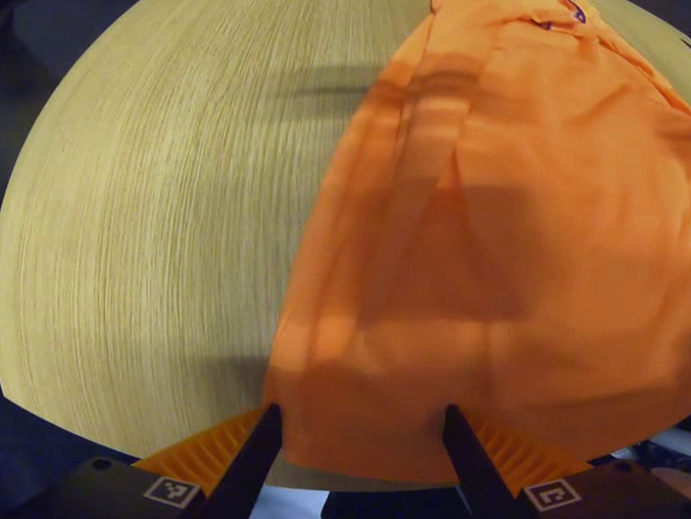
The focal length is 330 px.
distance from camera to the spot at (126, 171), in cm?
Its depth is about 17.4 cm.
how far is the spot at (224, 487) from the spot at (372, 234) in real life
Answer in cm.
It's about 12.8 cm.
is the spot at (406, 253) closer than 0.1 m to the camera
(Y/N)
N
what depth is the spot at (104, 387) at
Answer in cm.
I'd say 15.0 cm.
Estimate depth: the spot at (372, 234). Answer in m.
I'd say 0.147 m.
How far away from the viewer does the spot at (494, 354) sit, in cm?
The spot at (494, 354) sits about 13.2 cm away.
